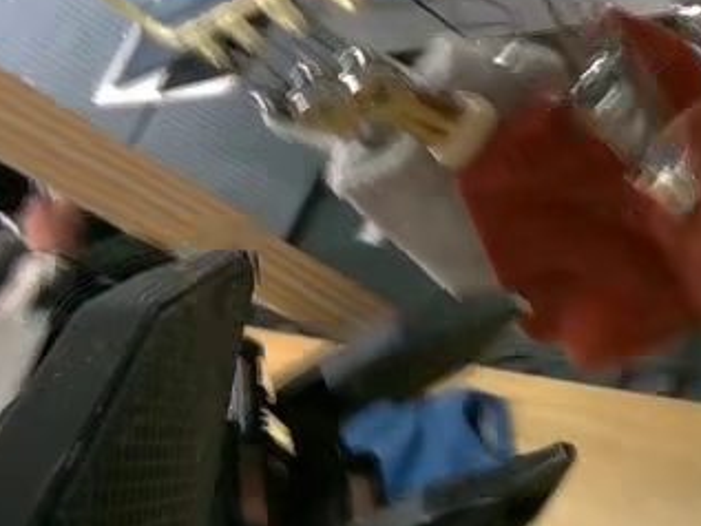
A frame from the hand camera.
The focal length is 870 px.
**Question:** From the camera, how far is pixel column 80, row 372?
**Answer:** 7.7 cm.

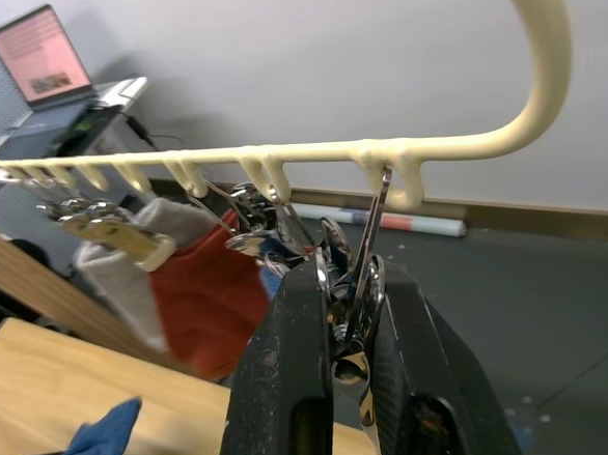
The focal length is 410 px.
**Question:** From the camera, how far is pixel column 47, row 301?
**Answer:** 51.8 cm.

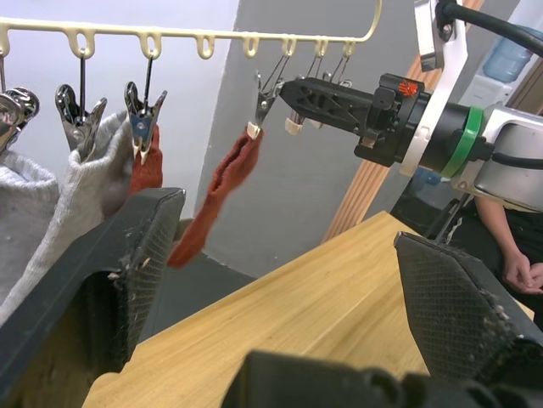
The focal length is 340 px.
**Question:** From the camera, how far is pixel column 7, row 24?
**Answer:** 13.2 cm.

